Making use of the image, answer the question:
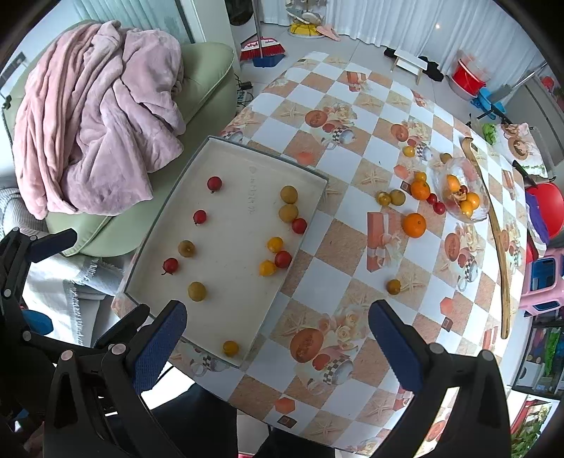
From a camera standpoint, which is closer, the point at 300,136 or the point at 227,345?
the point at 227,345

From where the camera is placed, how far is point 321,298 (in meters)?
0.291

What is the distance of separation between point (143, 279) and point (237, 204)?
0.198 metres

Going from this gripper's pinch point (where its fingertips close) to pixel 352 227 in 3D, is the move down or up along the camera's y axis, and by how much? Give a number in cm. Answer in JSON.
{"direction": "up", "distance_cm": 5.6}

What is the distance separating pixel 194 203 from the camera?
328 millimetres

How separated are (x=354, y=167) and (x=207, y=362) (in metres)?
0.391

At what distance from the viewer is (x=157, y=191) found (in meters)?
0.706

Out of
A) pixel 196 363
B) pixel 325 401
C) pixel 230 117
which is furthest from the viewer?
pixel 230 117

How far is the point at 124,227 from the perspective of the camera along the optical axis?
2.125 feet

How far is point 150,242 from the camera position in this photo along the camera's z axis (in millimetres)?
296

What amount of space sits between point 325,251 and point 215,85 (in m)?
0.729

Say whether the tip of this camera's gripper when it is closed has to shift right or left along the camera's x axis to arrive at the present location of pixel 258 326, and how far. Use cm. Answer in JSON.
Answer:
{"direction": "left", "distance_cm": 2.7}

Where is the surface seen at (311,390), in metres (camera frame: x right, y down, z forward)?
(0.050, 0.218, 0.257)

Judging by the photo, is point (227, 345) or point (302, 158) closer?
point (227, 345)

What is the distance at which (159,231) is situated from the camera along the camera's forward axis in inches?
12.13

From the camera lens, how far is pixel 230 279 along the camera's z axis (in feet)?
0.983

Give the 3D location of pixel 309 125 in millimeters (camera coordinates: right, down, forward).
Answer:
(62, -216, 364)

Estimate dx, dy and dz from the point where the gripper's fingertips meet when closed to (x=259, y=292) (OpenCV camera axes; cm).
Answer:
(-2.4, 3.5, 16.6)

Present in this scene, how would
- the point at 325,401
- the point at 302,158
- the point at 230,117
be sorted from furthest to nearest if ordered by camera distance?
the point at 230,117 → the point at 302,158 → the point at 325,401

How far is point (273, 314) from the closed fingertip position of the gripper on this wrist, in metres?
0.175

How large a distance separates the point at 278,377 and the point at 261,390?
0.114 ft

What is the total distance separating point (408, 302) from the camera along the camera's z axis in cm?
27.8

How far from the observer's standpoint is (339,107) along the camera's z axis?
37.4 cm

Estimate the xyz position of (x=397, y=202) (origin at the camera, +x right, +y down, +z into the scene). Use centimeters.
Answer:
(19.1, -6.0, 30.1)

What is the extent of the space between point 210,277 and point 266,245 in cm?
9.4

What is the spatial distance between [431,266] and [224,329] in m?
0.340

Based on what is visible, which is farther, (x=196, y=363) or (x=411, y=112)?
(x=411, y=112)
